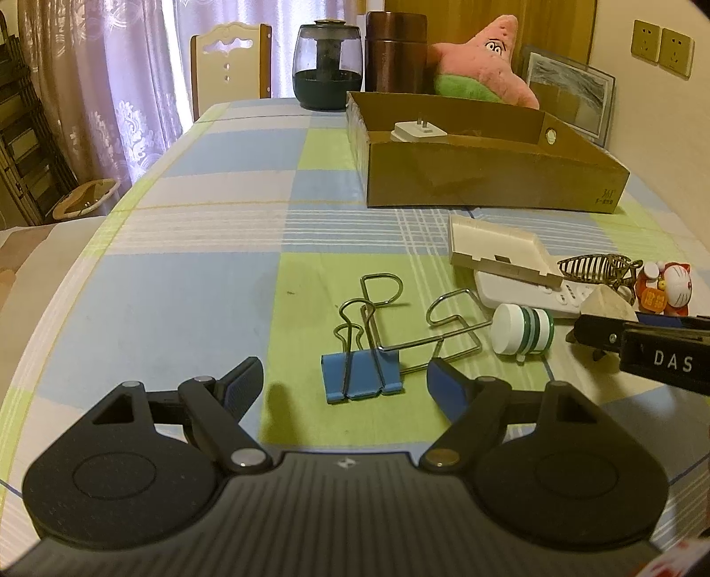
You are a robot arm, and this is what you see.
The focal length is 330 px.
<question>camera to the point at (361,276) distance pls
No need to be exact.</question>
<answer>around 237mm</answer>
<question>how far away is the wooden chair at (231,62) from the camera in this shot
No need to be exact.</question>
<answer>around 988mm</answer>
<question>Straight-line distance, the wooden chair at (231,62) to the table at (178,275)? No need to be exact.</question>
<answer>around 1151mm</answer>
